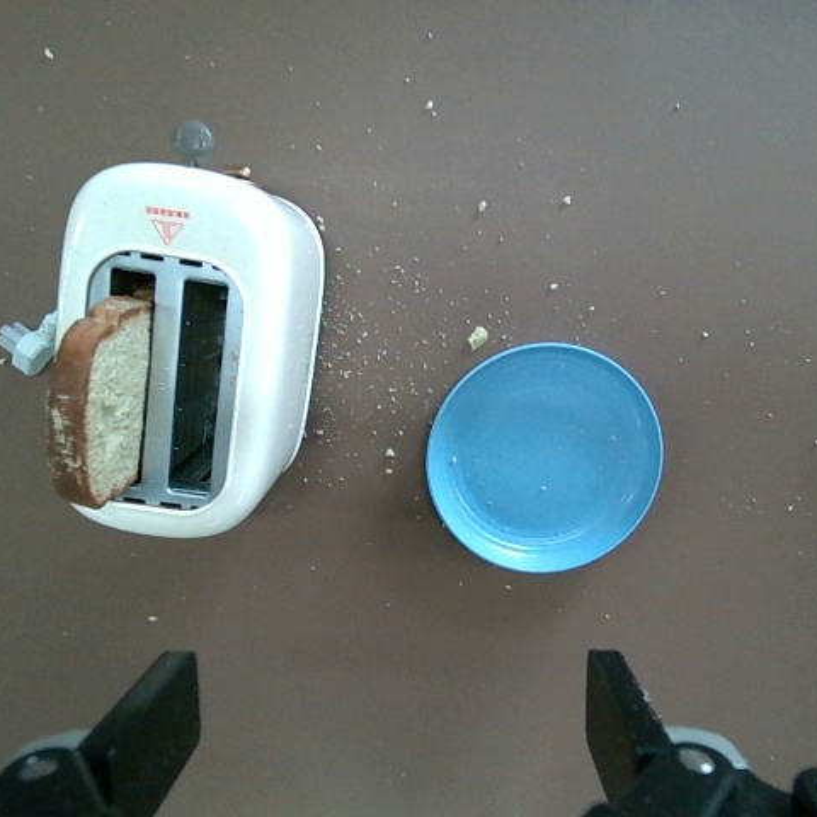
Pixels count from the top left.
To bring the toast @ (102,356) within the gripper's grasp, should the gripper travel toward the camera image's left side?
[A] no
[B] yes
=> B
A vertical line starts at the photo's centre and slides sideways. To cross the toast before reaching a side edge, which way should it slide, right or left?
[A] left
[B] right
=> A
Turning the image 90 degrees counterclockwise, in which half would the toaster land, top or bottom?
[A] bottom
[B] top
=> A
Which side of the toaster do I put my fingers on to slide it farther from the gripper, right or left, in the camera view?
[A] left
[B] right
=> B
